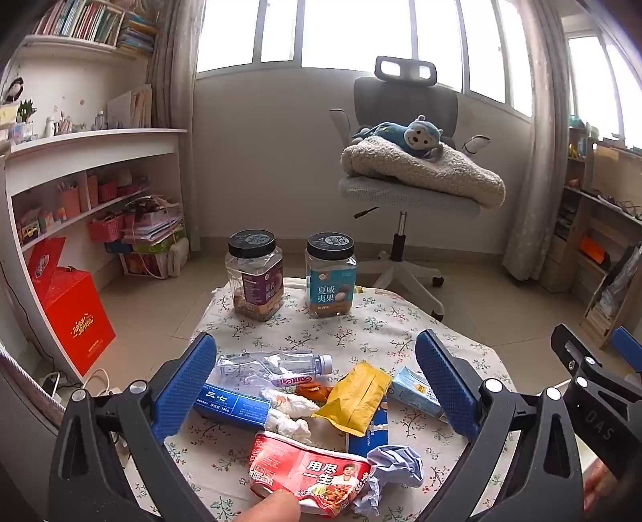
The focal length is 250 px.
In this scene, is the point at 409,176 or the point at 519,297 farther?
the point at 519,297

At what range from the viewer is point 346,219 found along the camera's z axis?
135.7cm

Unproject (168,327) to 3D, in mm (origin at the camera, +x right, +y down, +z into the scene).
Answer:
(-573, 240, 818)

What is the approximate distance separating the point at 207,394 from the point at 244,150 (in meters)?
1.23

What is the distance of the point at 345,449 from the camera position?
25.8cm

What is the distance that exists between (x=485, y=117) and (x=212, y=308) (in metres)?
1.67

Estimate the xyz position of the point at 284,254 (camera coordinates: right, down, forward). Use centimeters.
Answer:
(-18.3, -6.4, 141.4)

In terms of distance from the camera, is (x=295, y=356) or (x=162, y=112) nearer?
(x=295, y=356)

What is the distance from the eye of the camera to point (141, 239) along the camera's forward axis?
0.94 metres

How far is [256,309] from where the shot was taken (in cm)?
48.4

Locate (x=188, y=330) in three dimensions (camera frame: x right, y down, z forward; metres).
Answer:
(-0.481, 0.243, 0.821)

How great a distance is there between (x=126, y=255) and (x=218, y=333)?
41.54 inches

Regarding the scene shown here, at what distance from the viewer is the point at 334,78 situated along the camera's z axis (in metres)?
1.01

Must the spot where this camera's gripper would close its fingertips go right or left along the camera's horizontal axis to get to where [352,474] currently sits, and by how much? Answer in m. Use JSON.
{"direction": "right", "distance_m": 0.039}

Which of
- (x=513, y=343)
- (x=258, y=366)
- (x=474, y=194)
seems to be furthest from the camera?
(x=513, y=343)

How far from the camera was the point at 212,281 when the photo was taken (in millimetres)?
1142

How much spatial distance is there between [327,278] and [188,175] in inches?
43.00

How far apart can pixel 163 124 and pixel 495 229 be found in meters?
2.11

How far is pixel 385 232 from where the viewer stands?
1382 millimetres

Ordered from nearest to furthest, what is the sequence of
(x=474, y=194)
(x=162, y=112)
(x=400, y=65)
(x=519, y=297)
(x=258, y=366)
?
(x=258, y=366) → (x=474, y=194) → (x=400, y=65) → (x=162, y=112) → (x=519, y=297)

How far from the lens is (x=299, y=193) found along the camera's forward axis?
129.5 cm

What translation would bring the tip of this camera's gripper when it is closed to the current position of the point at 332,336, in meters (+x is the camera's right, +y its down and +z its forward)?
(0.032, 0.101, 0.333)

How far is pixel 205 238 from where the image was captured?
1.38 meters

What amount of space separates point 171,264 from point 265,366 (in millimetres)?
1041

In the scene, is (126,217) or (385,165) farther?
(126,217)

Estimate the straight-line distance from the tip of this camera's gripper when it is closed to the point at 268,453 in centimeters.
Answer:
20.2

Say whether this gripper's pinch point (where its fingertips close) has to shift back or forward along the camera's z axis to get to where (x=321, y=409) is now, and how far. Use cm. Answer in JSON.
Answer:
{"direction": "forward", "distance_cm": 16.0}
